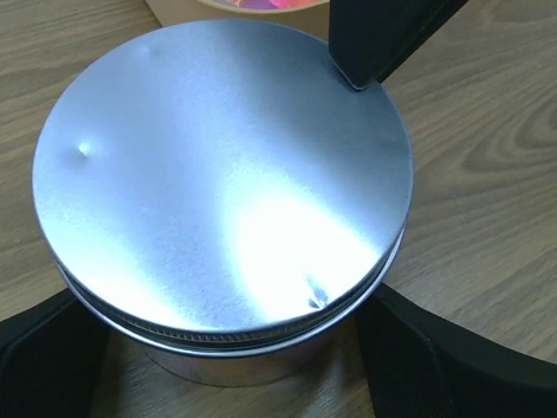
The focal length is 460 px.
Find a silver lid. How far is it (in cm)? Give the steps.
Location: (222, 191)
Endpoints: (33, 187), (410, 187)
Size in pixels = 410 − 33 = 377 px
Actual size ≈ 7.8 cm
Depth = focal length × actual size ÷ size in pixels = 460 × 7.8 ÷ 377 = 9.5 cm
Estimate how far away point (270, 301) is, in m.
0.084
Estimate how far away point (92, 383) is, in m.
0.129
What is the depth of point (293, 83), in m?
0.109
